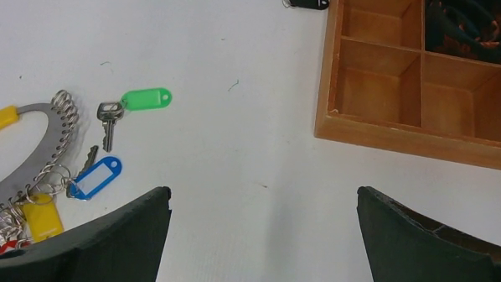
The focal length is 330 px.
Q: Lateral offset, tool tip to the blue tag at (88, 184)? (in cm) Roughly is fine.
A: 16 centimetres left
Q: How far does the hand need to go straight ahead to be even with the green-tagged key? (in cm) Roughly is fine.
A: Approx. 17 centimetres
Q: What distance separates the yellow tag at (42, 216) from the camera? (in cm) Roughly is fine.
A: Approx. 28 centimetres
